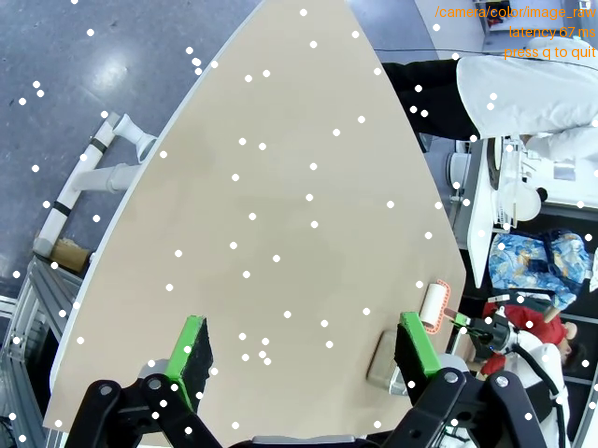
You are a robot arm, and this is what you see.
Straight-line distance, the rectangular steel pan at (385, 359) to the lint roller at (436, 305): 0.270 metres.
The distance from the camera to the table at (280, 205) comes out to 0.361 metres.
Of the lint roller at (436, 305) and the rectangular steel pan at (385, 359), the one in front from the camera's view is the rectangular steel pan.
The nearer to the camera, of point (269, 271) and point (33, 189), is point (269, 271).
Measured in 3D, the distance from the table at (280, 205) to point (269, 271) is 0.072 metres.
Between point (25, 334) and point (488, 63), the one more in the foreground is point (25, 334).
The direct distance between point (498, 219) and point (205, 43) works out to 1.767 metres.
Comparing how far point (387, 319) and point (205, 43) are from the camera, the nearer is point (387, 319).
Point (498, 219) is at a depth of 1.747 metres.
